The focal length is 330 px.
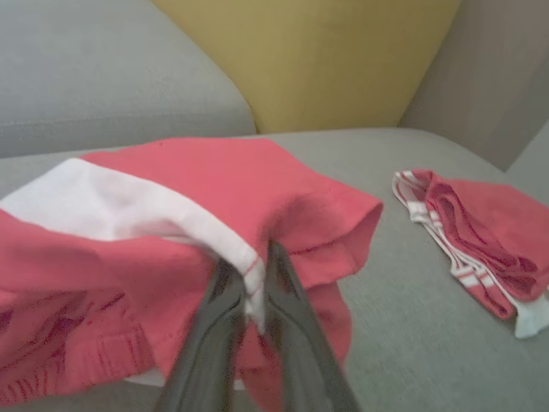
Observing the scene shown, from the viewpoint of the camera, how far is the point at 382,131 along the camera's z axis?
555 millimetres

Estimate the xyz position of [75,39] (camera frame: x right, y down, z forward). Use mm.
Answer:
(-333, -279, 532)

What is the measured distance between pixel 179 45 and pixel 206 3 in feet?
0.562

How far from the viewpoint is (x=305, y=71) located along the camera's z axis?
1.797ft

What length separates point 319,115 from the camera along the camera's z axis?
59.3 cm

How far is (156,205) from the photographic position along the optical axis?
0.103 metres

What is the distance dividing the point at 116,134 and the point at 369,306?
0.403m

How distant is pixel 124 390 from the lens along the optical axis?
0.525ft

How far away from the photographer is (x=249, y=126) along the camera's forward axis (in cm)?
59.9

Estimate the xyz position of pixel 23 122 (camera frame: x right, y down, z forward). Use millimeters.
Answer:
(-317, -106, 393)

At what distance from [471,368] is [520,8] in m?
0.591

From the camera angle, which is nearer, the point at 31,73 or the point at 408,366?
the point at 408,366

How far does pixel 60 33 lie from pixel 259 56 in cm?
34.3

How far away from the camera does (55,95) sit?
42.5cm

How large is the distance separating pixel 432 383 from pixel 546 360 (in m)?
0.119

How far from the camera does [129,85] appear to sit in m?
0.487

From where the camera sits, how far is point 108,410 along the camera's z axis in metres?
0.152

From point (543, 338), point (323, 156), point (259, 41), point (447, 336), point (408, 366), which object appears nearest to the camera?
point (408, 366)

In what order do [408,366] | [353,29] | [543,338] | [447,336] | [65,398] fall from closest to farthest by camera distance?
[65,398]
[408,366]
[447,336]
[543,338]
[353,29]

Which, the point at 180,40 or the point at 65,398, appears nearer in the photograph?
the point at 65,398

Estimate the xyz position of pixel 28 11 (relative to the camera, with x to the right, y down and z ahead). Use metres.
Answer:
(-0.463, -0.370, 0.587)

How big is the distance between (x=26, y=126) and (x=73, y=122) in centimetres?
5.6

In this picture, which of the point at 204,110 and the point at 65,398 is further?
the point at 204,110
